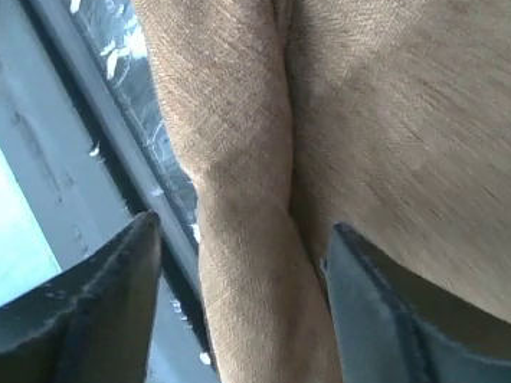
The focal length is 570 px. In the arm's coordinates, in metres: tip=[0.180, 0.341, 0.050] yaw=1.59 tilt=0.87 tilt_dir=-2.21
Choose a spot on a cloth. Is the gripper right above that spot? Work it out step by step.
Cloth: pixel (422, 20)
Where the gripper would land: (277, 210)
Error right in the picture: about 0.029 m
Error up in the picture: about 0.053 m
Picture right, in the arm's axes = (cos(yaw), sin(yaw)) = (cos(1.59), sin(1.59)) = (-0.019, 1.000)
Picture up, in the arm's axes = (-sin(yaw), cos(yaw)) = (-1.000, -0.019)
Move = error right * picture right + error up * picture up = 0.029 * (-0.019, 1.000) + 0.053 * (-1.000, -0.019) = (-0.054, 0.028) m
New position = tip + move = (0.180, 0.341) + (-0.054, 0.028) = (0.126, 0.369) m
Length of the move = sqrt((-0.054)^2 + 0.028^2) = 0.061 m
Lined up (within 0.02 m)? 0.061 >= 0.02, so no
